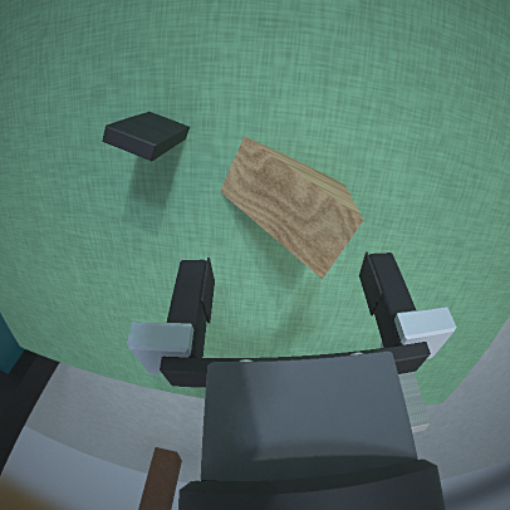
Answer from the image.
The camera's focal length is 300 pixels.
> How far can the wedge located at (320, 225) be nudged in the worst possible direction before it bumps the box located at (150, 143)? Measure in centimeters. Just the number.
3
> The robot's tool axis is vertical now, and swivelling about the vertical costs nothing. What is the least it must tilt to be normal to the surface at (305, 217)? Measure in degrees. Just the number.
36
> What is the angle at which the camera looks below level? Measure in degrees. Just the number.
57
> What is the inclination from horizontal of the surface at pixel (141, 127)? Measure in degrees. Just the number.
90
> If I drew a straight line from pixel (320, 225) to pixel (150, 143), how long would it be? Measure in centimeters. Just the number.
10
